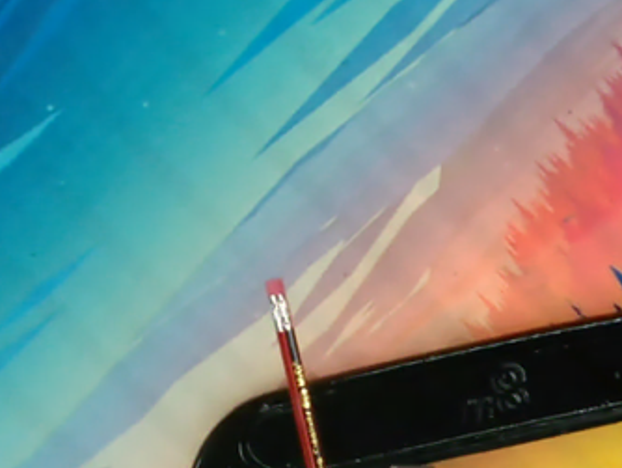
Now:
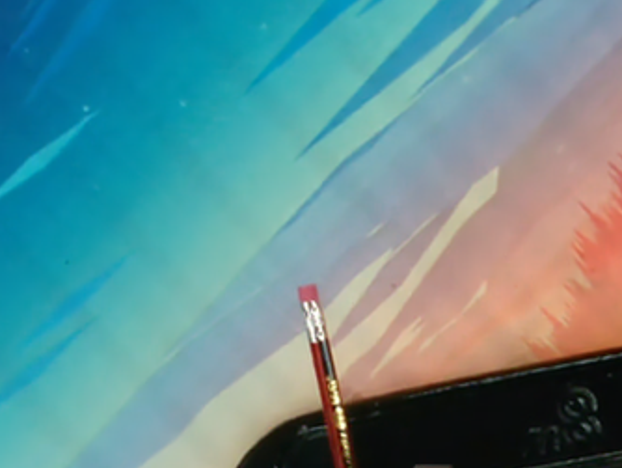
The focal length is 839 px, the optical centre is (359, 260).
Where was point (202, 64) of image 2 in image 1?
[163, 67]
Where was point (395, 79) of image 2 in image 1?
[346, 84]
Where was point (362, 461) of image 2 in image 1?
[322, 437]
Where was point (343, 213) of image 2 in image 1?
[299, 208]
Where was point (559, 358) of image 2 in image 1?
[493, 338]
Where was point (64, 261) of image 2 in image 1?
[31, 254]
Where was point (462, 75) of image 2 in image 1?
[408, 82]
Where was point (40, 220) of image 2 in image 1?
[6, 215]
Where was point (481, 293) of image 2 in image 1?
[425, 280]
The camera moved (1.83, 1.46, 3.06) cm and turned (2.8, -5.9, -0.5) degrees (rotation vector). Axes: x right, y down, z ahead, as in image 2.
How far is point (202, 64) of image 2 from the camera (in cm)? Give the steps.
Match in image 1: (163, 67)
Lens distortion: small
Without the rotation = (163, 67) rotated by (-2.8, 5.9, 0.5) degrees = (255, 112)
Disparity in x = 255 - 202 = 53 px
Pixels from centre = 255 - 359 = -104 px
Depth = (focal length × move right - pixels from centre × move ahead) / disparity = (839 × 1.83 - (-104) × 3.06) / 53 = (1535.37 - (-318.24)) / 53 = 1853.61 / 53 = 35.0 cm
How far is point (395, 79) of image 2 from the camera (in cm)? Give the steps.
Match in image 1: (346, 84)
Lens distortion: small
Without the rotation = (346, 84) rotated by (-2.8, 5.9, 0.5) degrees = (434, 126)
Disparity in y = 126 - 79 = 47 px
Pixels from centre = 126 - 260 = -134 px
Depth = (focal length × move down - pixels from centre × move ahead) / disparity = (839 × 1.46 - (-134) × 3.06) / 47 = (1224.94 - (-410.04)) / 47 = 1634.98 / 47 = 34.8 cm
